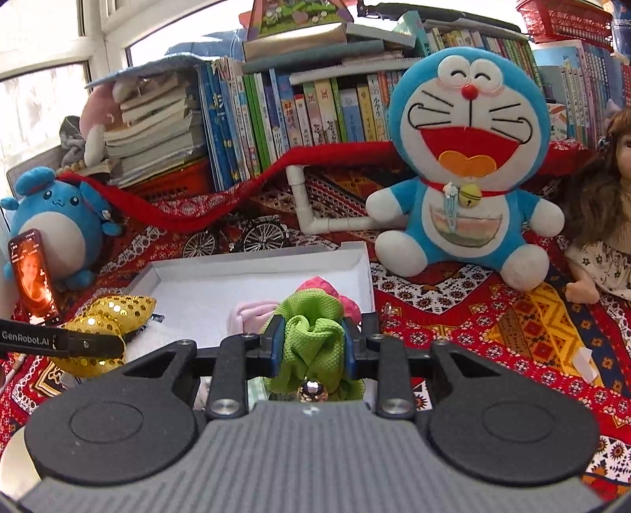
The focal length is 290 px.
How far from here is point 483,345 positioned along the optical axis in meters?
0.210

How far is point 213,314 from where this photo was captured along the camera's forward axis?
1.013ft

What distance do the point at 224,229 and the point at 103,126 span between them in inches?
12.76

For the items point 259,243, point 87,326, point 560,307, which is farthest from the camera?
point 259,243

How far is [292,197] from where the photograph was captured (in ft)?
1.530

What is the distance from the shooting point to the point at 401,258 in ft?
0.991

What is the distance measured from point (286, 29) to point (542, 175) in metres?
0.476

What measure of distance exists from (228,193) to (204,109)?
0.142 metres

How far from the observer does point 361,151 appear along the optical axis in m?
0.369

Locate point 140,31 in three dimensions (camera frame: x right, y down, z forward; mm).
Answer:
(-448, -575, 502)

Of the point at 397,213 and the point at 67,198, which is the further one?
the point at 67,198

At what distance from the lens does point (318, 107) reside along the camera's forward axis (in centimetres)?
41.2

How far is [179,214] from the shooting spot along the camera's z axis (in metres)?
0.441

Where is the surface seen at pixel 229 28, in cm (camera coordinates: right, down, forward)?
(-18.9, -50.8, 50.7)

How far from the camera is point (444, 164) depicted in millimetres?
246

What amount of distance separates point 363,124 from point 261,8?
0.933 feet

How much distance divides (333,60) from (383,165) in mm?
179

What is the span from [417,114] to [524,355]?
0.769ft

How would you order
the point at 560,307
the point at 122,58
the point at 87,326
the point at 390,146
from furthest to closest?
the point at 122,58 > the point at 390,146 > the point at 560,307 > the point at 87,326

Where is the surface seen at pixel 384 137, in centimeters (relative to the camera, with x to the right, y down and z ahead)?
(11.1, -17.8, 42.4)

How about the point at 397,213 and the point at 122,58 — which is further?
the point at 122,58

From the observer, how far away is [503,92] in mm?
186
